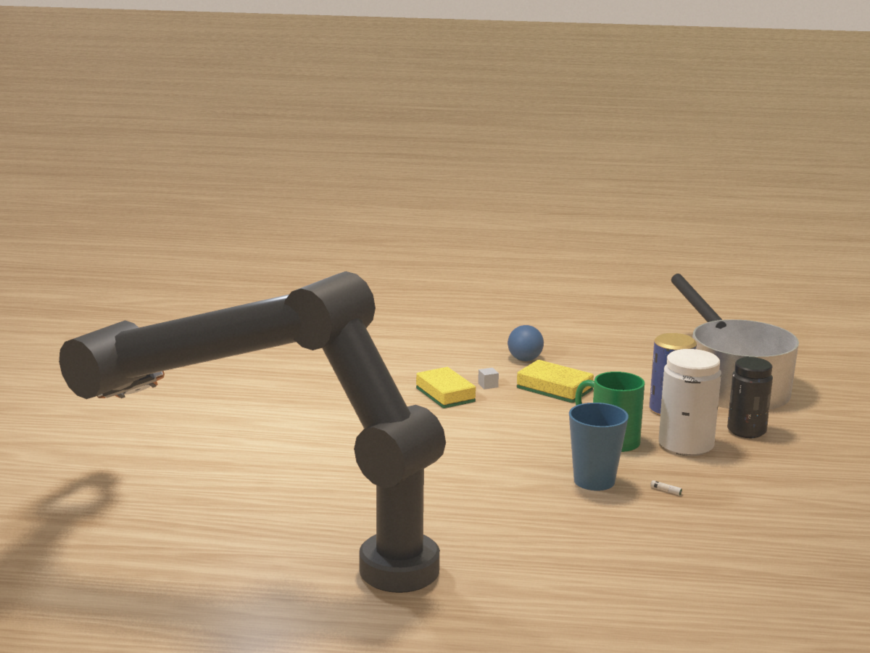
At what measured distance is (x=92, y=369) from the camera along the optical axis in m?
1.61

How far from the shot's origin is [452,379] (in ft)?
7.17

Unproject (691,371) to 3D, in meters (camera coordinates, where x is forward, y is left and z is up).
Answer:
(1.950, -0.372, -0.066)

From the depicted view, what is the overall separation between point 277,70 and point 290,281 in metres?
2.47

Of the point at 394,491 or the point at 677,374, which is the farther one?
the point at 677,374

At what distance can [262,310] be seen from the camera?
160.8 centimetres

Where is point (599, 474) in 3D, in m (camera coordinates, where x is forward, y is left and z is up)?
(1.878, -0.231, -0.207)

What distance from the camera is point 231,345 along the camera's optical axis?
63.52 inches

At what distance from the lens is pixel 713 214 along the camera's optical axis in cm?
324.5

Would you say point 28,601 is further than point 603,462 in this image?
No

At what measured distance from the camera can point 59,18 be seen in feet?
20.37

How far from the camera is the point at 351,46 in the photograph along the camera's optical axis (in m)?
5.58

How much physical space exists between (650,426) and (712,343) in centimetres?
26.3

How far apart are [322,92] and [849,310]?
2458mm

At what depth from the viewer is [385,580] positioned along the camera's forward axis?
162.6cm

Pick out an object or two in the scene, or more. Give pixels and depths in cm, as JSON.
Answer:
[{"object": "cube", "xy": [488, 378], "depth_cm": 221.8}, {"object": "sponge", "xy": [445, 387], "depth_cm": 215.5}]

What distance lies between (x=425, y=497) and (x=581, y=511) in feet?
0.71
